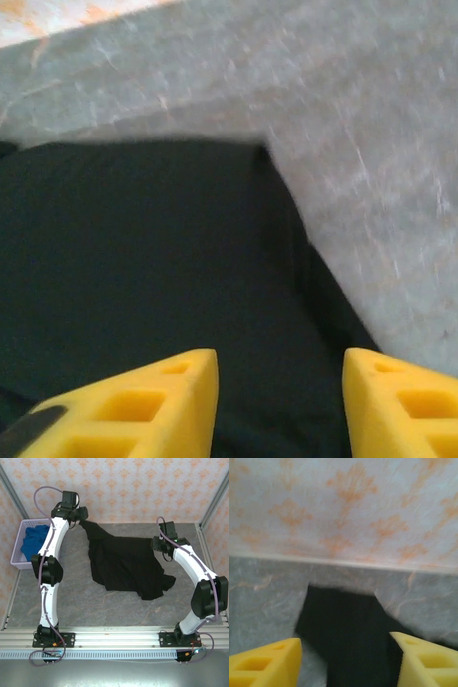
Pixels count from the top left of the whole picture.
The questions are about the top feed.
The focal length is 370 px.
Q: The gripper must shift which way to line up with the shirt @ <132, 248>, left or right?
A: Left
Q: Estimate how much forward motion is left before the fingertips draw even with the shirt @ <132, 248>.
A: About 15.1 centimeters
